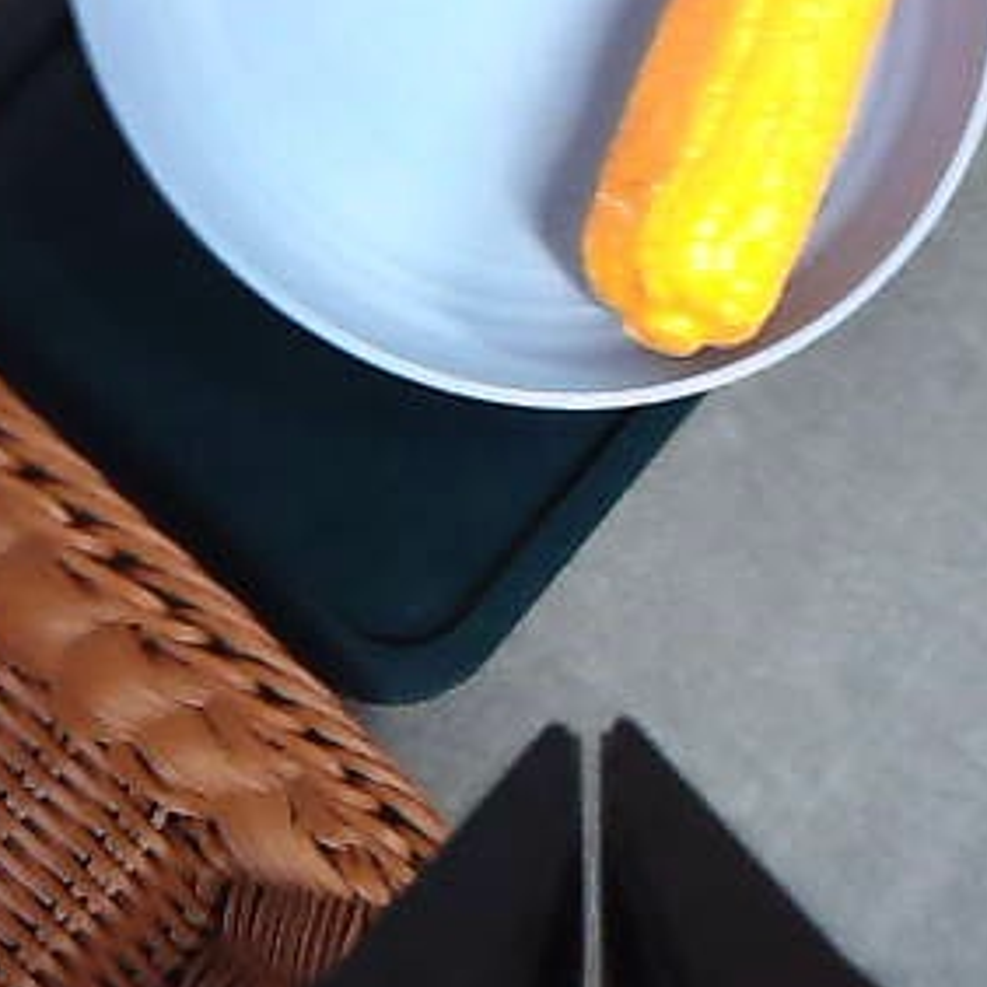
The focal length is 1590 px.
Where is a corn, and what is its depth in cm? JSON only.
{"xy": [757, 64], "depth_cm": 32.3}
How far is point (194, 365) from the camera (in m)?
0.335
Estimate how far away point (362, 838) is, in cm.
28.1
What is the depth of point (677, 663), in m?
0.360
